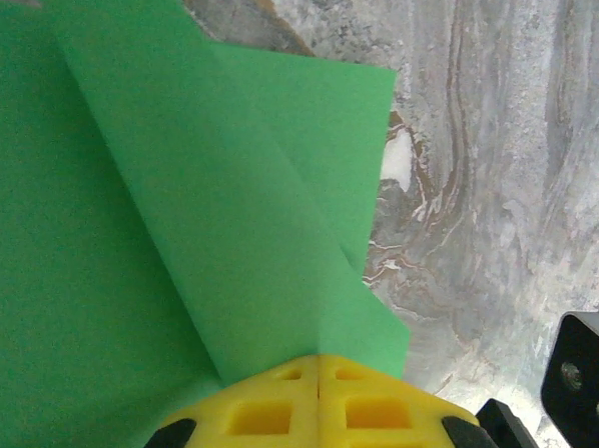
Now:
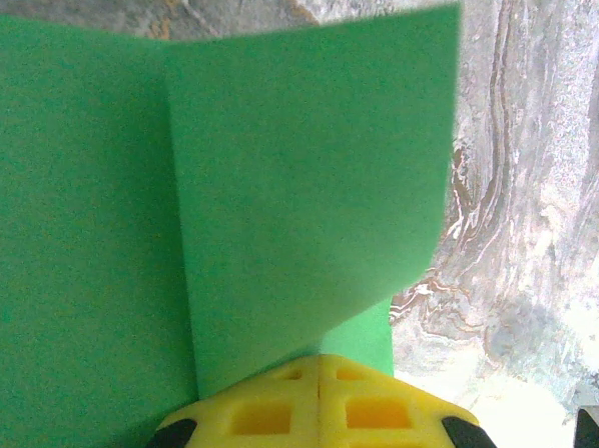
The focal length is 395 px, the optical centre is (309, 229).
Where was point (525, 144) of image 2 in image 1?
[483, 141]
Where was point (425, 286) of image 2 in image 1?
[393, 261]
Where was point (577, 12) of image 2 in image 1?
[526, 27]
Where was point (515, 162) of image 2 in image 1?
[474, 157]
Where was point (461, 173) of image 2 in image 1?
[422, 162]
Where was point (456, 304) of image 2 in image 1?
[423, 282]
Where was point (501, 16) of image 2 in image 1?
[453, 29]
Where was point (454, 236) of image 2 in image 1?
[418, 218]
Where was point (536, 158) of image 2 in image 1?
[495, 155]
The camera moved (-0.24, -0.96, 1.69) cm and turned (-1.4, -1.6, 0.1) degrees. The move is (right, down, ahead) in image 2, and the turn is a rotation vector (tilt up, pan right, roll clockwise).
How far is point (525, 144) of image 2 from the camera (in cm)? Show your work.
Same point in image 1: (483, 141)
Lens distortion: small
Corrected for the turn = (483, 141) rotated by (1.4, 1.6, -0.1) degrees = (497, 129)
Disparity in x = 497 - 525 = -28 px
Pixels from centre = 497 - 309 = 188 px
Depth = (focal length * move right - pixels from centre * move ahead) / disparity = (395 * (-0.24) - 188 * 1.69) / (-28) = (-94.8 - 317.72) / (-28) = -412.52 / (-28) = 14.7 cm
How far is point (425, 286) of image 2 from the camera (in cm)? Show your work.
Same point in image 1: (393, 261)
Lens distortion: small
Corrected for the turn = (393, 261) rotated by (1.4, 1.6, -0.1) degrees = (404, 251)
Disparity in y = 251 - 286 = -35 px
Pixels from centre = 251 - 229 = 22 px
Depth = (focal length * move down - pixels from centre * move ahead) / disparity = (395 * (-0.96) - 22 * 1.69) / (-35) = (-379.2 - 37.18) / (-35) = -416.38 / (-35) = 11.9 cm
